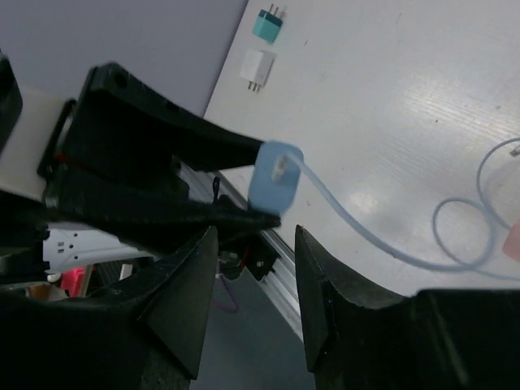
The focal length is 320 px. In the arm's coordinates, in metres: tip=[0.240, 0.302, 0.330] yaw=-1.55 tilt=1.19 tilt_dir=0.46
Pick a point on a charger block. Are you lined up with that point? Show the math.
Charger block: at (275, 174)
Spot straight below the gripper: (466, 231)
Offset right in the image ≈ -0.019 m
Offset up in the image ≈ 0.033 m
Image right, in the arm's axes = (cos(yaw), sin(yaw)) = (cos(-1.55), sin(-1.55)) = (0.021, -1.000)
Image up, in the arm's axes = (-sin(yaw), cos(yaw)) = (1.000, 0.021)
Move = offset right * image right + offset up * image up = -0.019 * (0.021, -1.000) + 0.033 * (1.000, 0.021) = (0.033, 0.020) m
New position = tip + move = (0.240, 0.302) + (0.033, 0.020) = (0.273, 0.322) m
Distance to move = sqrt(0.033^2 + 0.020^2) = 0.039 m
Lined up (within 0.02 m)? 0.039 >= 0.02, so no
